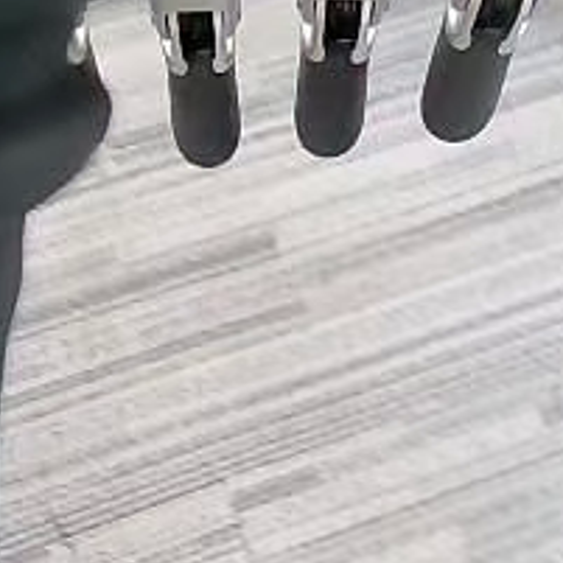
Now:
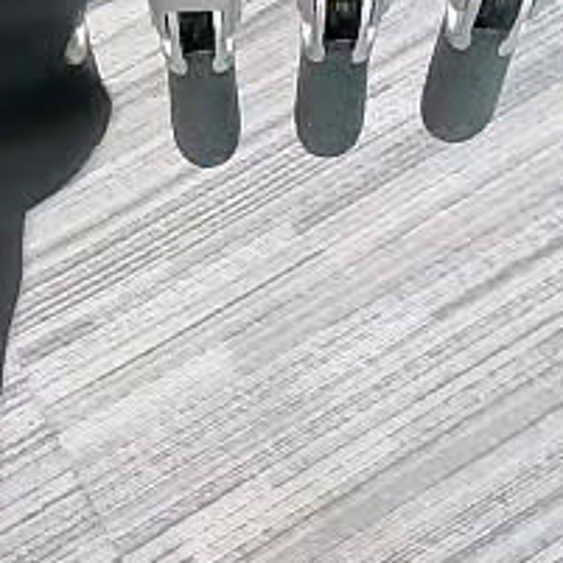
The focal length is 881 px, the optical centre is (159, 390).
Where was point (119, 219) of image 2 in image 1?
[353, 373]
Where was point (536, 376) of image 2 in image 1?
out of view
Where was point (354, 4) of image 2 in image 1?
on the gripper
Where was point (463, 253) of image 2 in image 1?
out of view
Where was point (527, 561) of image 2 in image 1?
out of view
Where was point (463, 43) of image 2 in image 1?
on the gripper
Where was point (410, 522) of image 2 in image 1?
out of view
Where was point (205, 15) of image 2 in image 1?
on the gripper
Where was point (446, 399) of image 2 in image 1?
out of view
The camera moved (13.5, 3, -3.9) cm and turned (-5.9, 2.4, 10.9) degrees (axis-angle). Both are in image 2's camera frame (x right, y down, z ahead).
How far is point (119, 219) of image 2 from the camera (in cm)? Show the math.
In image 1: (353, 373)
Lens distortion: small
Without the rotation = (353, 373) rotated by (5.9, -2.4, -10.9) degrees = (301, 250)
Disparity in x = 301 - 119 = 182 px
Pixels from centre = 301 - 159 = 142 px
Depth = (focal length · move right - pixels from centre · move ahead) / disparity = (881 · 13.5 - 142 · (-3.9)) / 182 = (11893.5 - (-553.8)) / 182 = 12447.3 / 182 = 68.4 cm
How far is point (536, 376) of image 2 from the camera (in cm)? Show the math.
In image 1: out of view, so can't triangulate
Depth ≈ 61.7 cm
